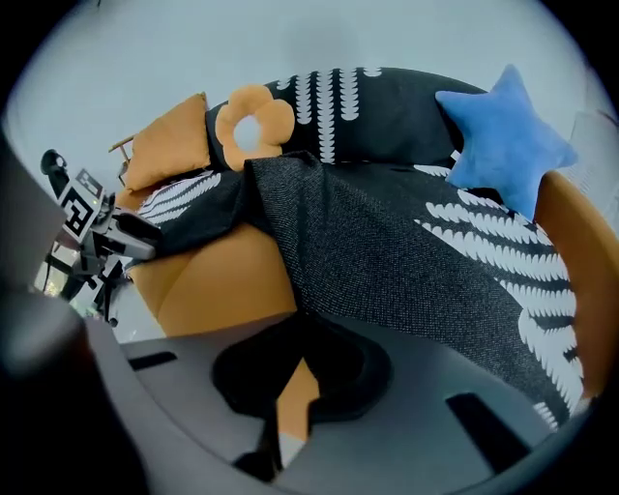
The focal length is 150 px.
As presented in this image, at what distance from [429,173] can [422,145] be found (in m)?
0.07

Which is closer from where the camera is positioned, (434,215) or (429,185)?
(434,215)

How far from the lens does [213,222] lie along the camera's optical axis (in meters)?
0.23

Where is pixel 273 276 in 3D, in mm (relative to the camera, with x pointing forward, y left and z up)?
(165, 41, -40)

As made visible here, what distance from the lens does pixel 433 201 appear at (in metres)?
0.19

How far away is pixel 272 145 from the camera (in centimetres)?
37.5

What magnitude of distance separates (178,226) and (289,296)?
0.26 metres

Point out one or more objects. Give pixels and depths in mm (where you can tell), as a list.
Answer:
- blanket [388, 242]
- sofa [209, 276]: 184 mm

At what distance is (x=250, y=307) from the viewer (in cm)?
14.5

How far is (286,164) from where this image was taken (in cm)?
18.7

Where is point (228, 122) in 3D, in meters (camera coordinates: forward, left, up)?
(0.357, 0.258, 0.388)

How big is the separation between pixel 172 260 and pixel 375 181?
435 mm

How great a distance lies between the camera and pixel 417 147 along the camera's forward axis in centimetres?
27.4

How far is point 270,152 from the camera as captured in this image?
385 millimetres

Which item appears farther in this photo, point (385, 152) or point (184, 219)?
point (385, 152)

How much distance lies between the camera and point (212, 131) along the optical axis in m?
0.44

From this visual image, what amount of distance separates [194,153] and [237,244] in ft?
1.83

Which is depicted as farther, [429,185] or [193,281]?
[429,185]
